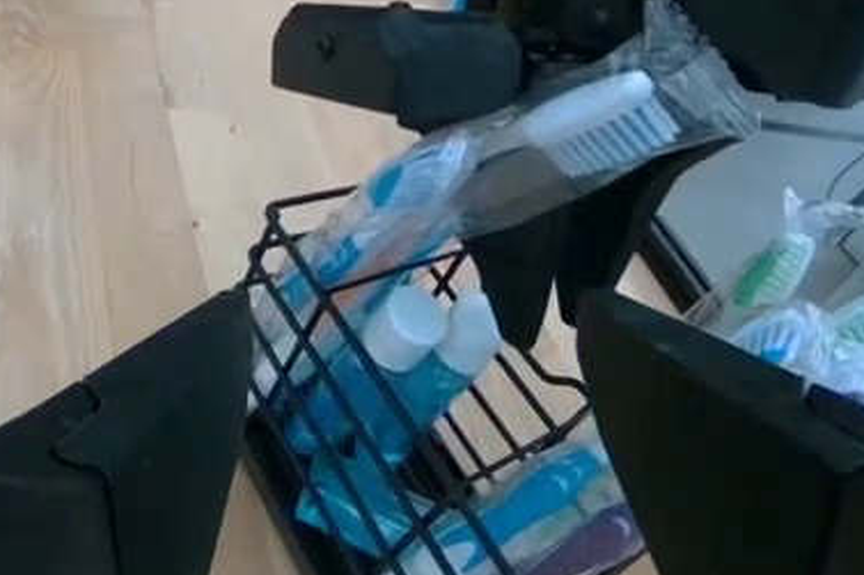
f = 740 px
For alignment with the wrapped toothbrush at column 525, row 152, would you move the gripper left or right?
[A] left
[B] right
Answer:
[B] right
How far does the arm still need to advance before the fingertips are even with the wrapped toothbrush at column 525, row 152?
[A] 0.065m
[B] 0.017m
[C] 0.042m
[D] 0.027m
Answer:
[A] 0.065m
